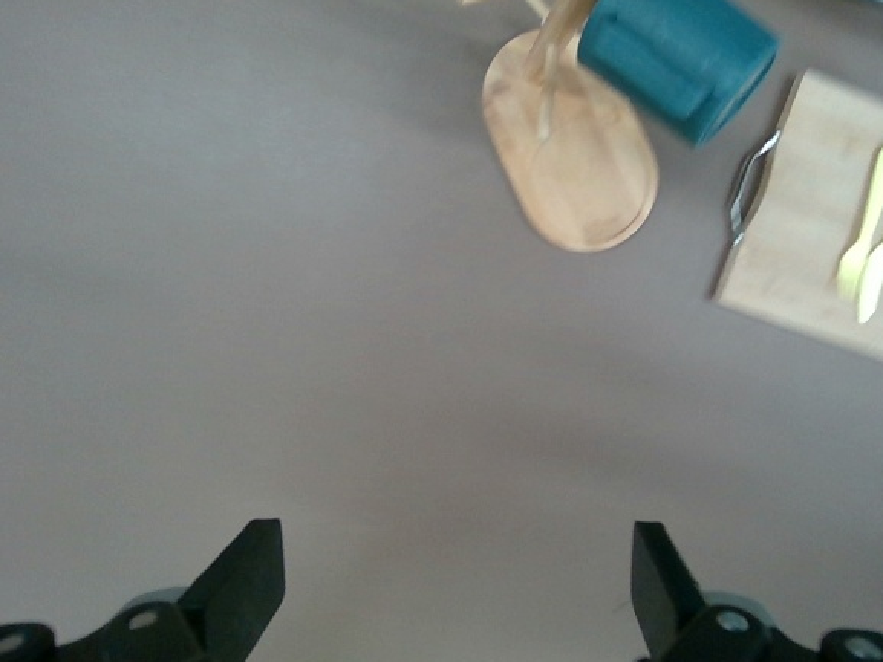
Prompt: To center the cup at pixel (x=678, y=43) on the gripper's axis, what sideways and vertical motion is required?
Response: 11.3 centimeters right, 20.8 centimeters up.

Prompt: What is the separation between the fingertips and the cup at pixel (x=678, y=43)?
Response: Roughly 30.0 centimeters.

